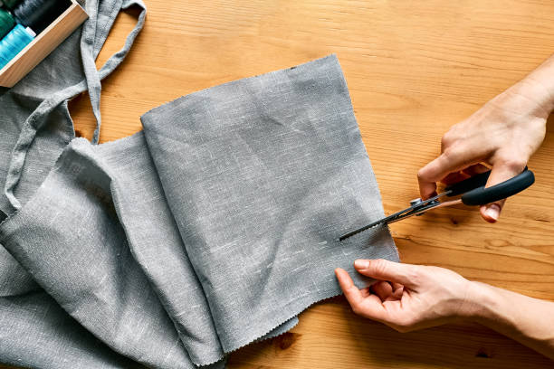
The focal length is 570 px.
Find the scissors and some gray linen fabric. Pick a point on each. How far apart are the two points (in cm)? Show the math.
Scissors: at (467, 197), depth ≈ 58.4 cm
Gray linen fabric: at (269, 193), depth ≈ 64.2 cm
Difference in the image plane ≈ 20.5 cm
Depth difference = 64.2 − 58.4 = 5.8 cm
Distance = √(difference in the image plane² + depth difference²) = √(20.5² + 5.8²) = 21.3 cm
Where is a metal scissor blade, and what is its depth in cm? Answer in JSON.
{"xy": [400, 214], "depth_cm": 62.8}
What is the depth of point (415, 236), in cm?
67.0
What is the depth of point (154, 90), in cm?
67.1
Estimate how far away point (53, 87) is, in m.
0.672
